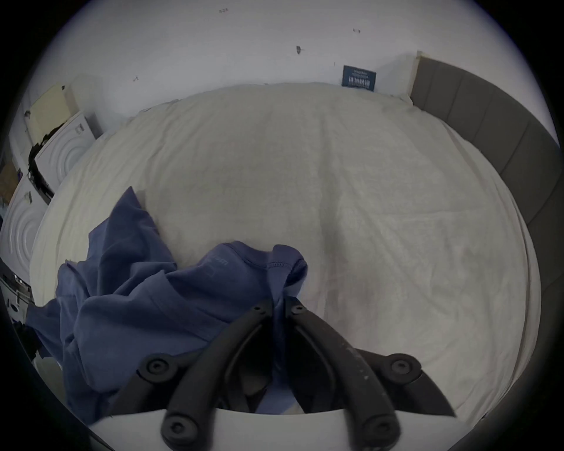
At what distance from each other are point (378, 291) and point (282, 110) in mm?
383

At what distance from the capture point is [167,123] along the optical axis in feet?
1.193

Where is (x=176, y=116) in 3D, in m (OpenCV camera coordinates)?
(-0.343, -0.356, 0.393)

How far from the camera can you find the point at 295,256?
0.413 feet

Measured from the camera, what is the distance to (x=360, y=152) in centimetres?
22.1

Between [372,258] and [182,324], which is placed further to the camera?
[372,258]

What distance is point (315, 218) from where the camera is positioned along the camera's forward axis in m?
0.166

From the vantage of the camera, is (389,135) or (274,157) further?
(389,135)

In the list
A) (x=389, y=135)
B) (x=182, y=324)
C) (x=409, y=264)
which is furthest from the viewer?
(x=389, y=135)

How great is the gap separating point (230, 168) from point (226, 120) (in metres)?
0.188

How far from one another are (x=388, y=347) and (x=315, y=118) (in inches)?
14.82

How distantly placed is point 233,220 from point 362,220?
5.26 inches

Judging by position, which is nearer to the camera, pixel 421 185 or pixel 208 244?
pixel 208 244

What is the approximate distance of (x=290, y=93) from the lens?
0.433 metres

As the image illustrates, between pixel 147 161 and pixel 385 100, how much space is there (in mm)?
802

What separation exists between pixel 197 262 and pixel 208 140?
231 millimetres

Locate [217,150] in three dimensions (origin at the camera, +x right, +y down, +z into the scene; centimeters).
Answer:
(-10.5, -12.2, 23.9)

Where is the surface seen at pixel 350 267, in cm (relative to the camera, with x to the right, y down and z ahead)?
(6.1, 3.7, 13.8)

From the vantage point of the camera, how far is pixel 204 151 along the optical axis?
240 millimetres

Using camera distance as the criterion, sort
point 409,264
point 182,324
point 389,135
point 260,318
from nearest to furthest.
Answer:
point 260,318, point 182,324, point 409,264, point 389,135

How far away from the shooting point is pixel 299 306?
0.091 m

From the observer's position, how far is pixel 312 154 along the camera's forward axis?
0.219 meters

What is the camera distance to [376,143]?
23.7cm
